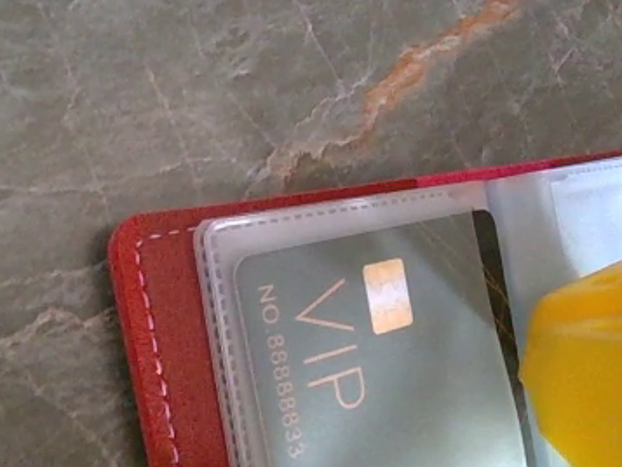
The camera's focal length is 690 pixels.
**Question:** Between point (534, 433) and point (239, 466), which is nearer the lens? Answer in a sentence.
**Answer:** Point (239, 466) is in front.

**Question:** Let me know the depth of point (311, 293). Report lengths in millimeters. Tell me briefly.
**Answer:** Maybe 100 millimeters.

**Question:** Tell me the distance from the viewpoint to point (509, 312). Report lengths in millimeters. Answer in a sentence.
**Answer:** I'd estimate 125 millimeters.

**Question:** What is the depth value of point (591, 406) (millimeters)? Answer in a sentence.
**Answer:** I'd estimate 103 millimeters.

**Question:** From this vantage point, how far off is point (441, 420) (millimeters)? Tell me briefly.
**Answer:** 111 millimeters or so.

